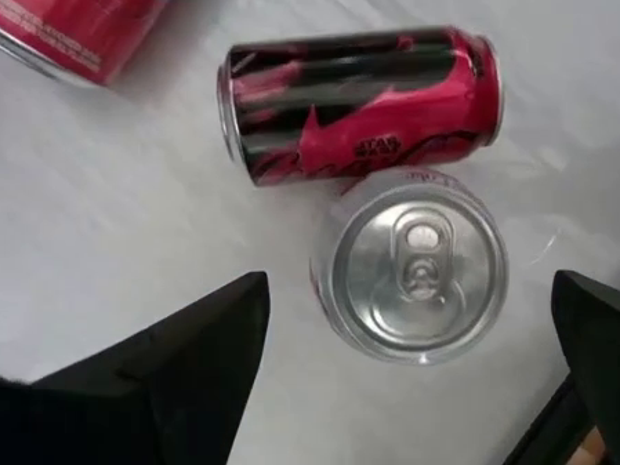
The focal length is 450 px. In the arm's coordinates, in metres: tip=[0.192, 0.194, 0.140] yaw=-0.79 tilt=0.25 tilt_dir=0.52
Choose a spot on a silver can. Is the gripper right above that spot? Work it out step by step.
Silver can: at (427, 326)
Going straight down, the gripper lands at: (373, 220)
Gap right in the picture ≈ 0.010 m
Gap up in the picture ≈ -0.023 m
Picture right, in the arm's axes = (cos(yaw), sin(yaw)) = (cos(-0.79), sin(-0.79)) = (0.704, -0.710)
Picture up, in the arm's axes = (-sin(yaw), cos(yaw)) = (0.710, 0.704)
Move = gap right × picture right + gap up × picture up = 0.010 × (0.704, -0.710) + (-0.023) × (0.710, 0.704) = (-0.009, -0.023) m
New position = tip + move = (0.192, 0.194) + (-0.009, -0.023) = (0.183, 0.171) m
Length of the move = √((-0.009)² + (-0.023)²) = 0.025 m
Lined up (within 0.02 m)? 0.025 ≥ 0.02, so no
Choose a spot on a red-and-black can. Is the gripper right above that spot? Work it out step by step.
Red-and-black can: at (344, 106)
Going straight down, the gripper lands at: (373, 220)
Gap right in the picture ≈ -0.017 m
Gap up in the picture ≈ 0.054 m
Picture right, in the arm's axes = (cos(yaw), sin(yaw)) = (cos(-0.79), sin(-0.79)) = (0.704, -0.710)
Picture up, in the arm's axes = (-sin(yaw), cos(yaw)) = (0.710, 0.704)
Move = gap right × picture right + gap up × picture up = -0.017 × (0.704, -0.710) + 0.054 × (0.710, 0.704) = (0.026, 0.050) m
New position = tip + move = (0.192, 0.194) + (0.026, 0.050) = (0.218, 0.244) m
Length of the move = √(0.026² + 0.050²) = 0.056 m
Lined up (within 0.02 m)? 0.056 ≥ 0.02, so no
